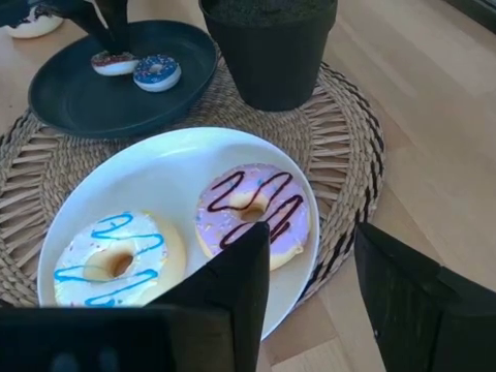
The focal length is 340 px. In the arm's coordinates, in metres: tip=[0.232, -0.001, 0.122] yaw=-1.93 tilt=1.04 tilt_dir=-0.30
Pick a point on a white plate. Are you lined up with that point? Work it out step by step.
White plate: pixel (178, 166)
Spot straight below the gripper: (321, 346)
Offset right in the image ~ -0.116 m
Offset up in the image ~ 0.142 m
Image right, in the arm's axes = (cos(yaw), sin(yaw)) = (cos(-1.93), sin(-1.93)) = (-0.352, -0.936)
Image up, in the arm's axes = (-sin(yaw), cos(yaw)) = (0.936, -0.352)
Move = offset right * image right + offset up * image up = -0.116 * (-0.352, -0.936) + 0.142 * (0.936, -0.352) = (0.174, 0.059) m
Target = tip + move = (0.232, -0.001) + (0.174, 0.059) = (0.406, 0.058) m
Distance to move = sqrt(0.174**2 + 0.059**2) = 0.184 m
Lined up (within 0.02 m)? 0.184 >= 0.02, so no
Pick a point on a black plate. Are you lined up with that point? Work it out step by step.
Black plate: pixel (95, 105)
Spot straight below the gripper: (321, 346)
Offset right in the image ~ -0.220 m
Offset up in the image ~ 0.228 m
Image right, in the arm's axes = (cos(yaw), sin(yaw)) = (cos(-1.93), sin(-1.93)) = (-0.352, -0.936)
Image up, in the arm's axes = (-sin(yaw), cos(yaw)) = (0.936, -0.352)
Move = offset right * image right + offset up * image up = -0.220 * (-0.352, -0.936) + 0.228 * (0.936, -0.352) = (0.291, 0.126) m
Target = tip + move = (0.232, -0.001) + (0.291, 0.126) = (0.523, 0.125) m
Distance to move = sqrt(0.291**2 + 0.126**2) = 0.317 m
Lined up (within 0.02 m)? 0.317 >= 0.02, so no
